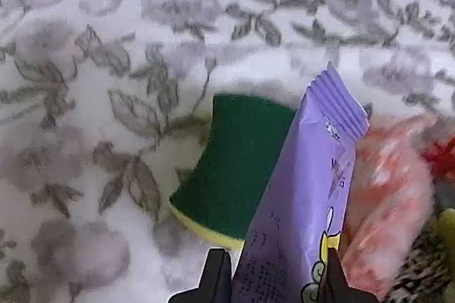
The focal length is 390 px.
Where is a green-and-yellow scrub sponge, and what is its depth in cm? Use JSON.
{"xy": [229, 175], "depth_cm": 22.9}
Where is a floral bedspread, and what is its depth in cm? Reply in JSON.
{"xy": [15, 105], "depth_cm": 26.1}
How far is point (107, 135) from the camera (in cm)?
26.3
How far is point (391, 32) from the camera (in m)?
0.364
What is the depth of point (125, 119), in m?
0.271
